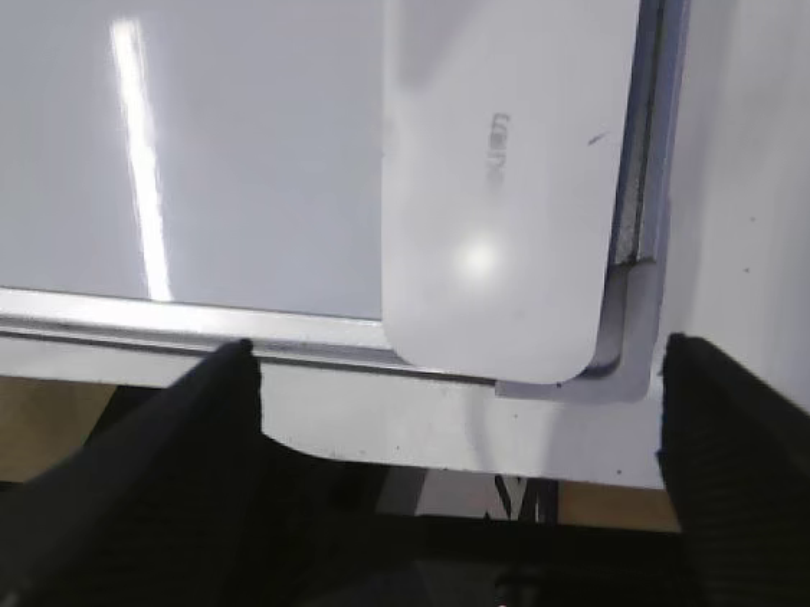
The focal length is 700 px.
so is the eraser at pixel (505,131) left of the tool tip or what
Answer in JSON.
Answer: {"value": false}
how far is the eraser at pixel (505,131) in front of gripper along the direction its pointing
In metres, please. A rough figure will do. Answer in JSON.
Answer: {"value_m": 0.07}
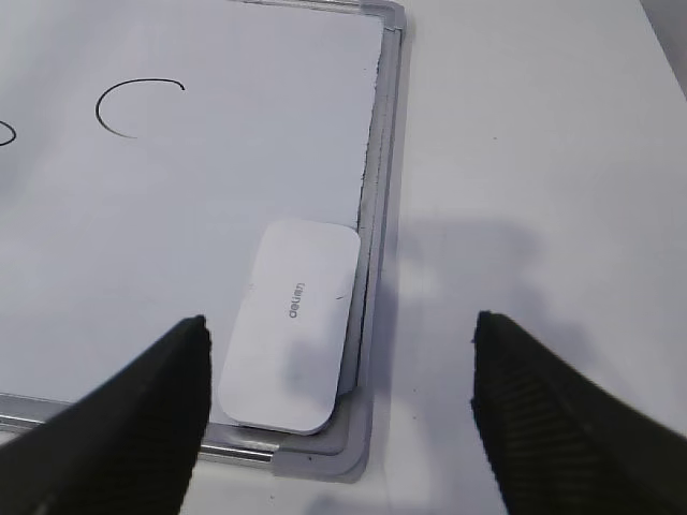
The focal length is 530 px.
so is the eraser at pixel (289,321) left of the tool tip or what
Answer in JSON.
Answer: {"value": true}
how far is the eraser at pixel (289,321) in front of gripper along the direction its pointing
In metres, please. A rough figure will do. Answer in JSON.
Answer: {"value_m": 0.14}
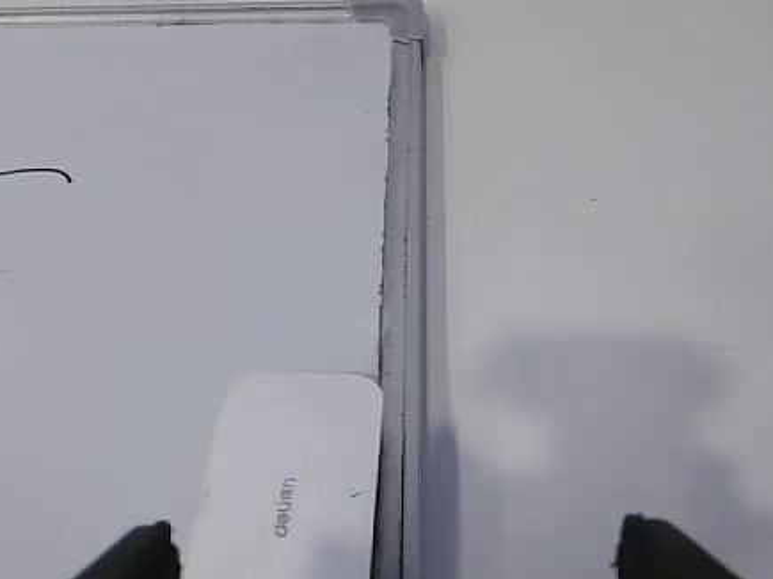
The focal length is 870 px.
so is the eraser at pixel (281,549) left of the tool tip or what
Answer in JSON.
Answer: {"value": true}
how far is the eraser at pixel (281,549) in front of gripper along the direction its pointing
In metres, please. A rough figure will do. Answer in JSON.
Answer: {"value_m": 0.14}
